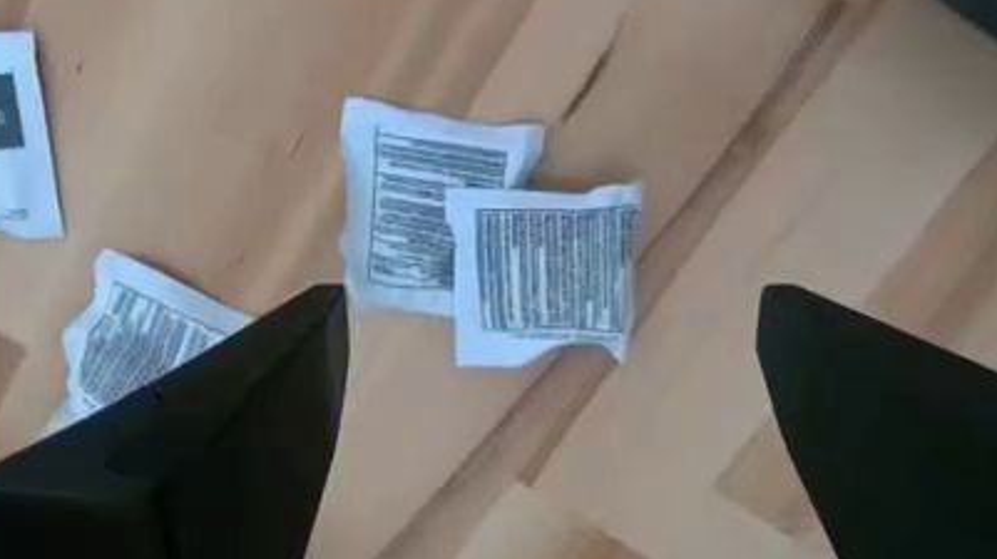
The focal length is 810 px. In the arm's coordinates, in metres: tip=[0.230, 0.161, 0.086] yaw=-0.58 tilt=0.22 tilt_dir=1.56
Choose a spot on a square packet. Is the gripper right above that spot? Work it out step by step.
Square packet: at (418, 155)
Where the gripper would land: (576, 200)
Gap right in the picture ~ -0.041 m
Gap up in the picture ~ 0.011 m
Picture right, in the arm's axes = (cos(yaw), sin(yaw)) = (cos(-0.58), sin(-0.58)) = (0.836, -0.548)
Picture up, in the arm's axes = (-sin(yaw), cos(yaw)) = (0.548, 0.836)
Move = gap right * picture right + gap up * picture up = -0.041 * (0.836, -0.548) + 0.011 * (0.548, 0.836) = (-0.028, 0.032) m
New position = tip + move = (0.230, 0.161) + (-0.028, 0.032) = (0.202, 0.193) m
Length of the move = sqrt((-0.028)**2 + 0.032**2) = 0.043 m
Lined up (within 0.02 m)? 0.043 >= 0.02, so no
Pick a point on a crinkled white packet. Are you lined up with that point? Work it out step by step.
Crinkled white packet: at (545, 244)
Where the gripper would land: (576, 200)
Gap right in the picture ~ -0.008 m
Gap up in the picture ~ -0.011 m
Picture right, in the arm's axes = (cos(yaw), sin(yaw)) = (cos(-0.58), sin(-0.58)) = (0.836, -0.548)
Picture up, in the arm's axes = (-sin(yaw), cos(yaw)) = (0.548, 0.836)
Move = gap right * picture right + gap up * picture up = -0.008 * (0.836, -0.548) + (-0.011) * (0.548, 0.836) = (-0.013, -0.005) m
New position = tip + move = (0.230, 0.161) + (-0.013, -0.005) = (0.217, 0.156) m
Length of the move = sqrt((-0.013)**2 + (-0.005)**2) = 0.014 m
Lined up (within 0.02 m)? 0.014 < 0.02, so yes
